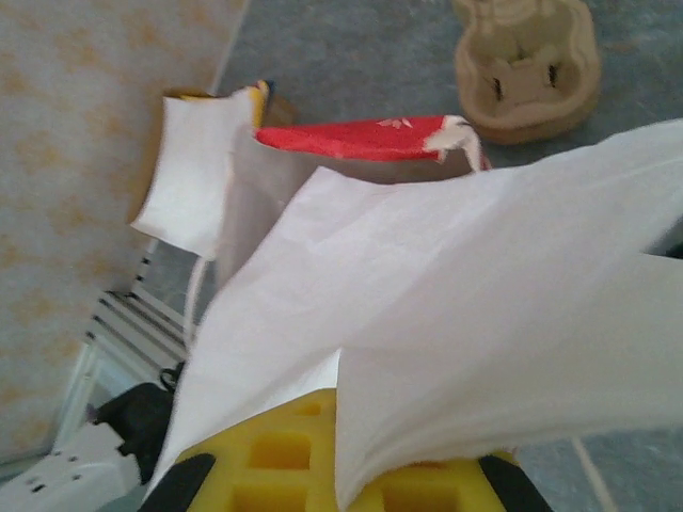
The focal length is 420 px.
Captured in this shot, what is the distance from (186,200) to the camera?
0.567 metres

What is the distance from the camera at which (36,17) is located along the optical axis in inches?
19.30

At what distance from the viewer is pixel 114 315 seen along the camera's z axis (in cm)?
65.9

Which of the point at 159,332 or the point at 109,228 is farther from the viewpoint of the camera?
the point at 109,228

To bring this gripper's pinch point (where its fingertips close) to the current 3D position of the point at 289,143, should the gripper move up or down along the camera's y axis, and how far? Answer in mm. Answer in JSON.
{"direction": "up", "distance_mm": 95}

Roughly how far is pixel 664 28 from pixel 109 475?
2.092ft

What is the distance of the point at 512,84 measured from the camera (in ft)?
1.242

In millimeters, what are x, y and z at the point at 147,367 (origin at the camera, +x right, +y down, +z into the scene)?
(-290, 169, 608)

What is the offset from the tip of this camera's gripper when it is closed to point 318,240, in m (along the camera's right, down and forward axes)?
(-0.014, -0.041, 0.116)

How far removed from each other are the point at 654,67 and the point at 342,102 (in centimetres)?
31.8

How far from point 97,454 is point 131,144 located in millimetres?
448

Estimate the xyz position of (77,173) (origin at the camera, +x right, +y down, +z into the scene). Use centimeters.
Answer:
(-38.0, -11.2, 58.6)

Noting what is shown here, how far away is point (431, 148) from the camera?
193 mm

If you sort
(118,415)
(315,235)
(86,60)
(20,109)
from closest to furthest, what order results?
(315,235), (118,415), (20,109), (86,60)

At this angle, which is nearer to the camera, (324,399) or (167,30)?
(324,399)

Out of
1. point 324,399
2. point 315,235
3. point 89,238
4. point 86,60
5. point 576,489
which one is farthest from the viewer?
point 89,238

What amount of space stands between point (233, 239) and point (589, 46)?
30.4 centimetres

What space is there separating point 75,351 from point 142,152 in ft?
1.130

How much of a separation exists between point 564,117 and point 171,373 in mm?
528

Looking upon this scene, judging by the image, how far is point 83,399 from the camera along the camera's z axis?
66.4 centimetres

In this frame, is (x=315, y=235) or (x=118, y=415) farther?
(x=118, y=415)

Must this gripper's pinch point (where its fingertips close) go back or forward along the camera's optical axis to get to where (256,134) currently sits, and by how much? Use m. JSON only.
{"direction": "forward", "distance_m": 0.139}

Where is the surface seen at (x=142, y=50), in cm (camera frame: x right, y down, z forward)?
(-29.5, -29.3, 60.0)

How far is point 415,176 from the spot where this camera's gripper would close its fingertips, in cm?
14.7

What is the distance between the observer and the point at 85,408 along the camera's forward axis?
659mm

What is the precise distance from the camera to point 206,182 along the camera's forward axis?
55.2 centimetres

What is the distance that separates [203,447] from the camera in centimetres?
6.6
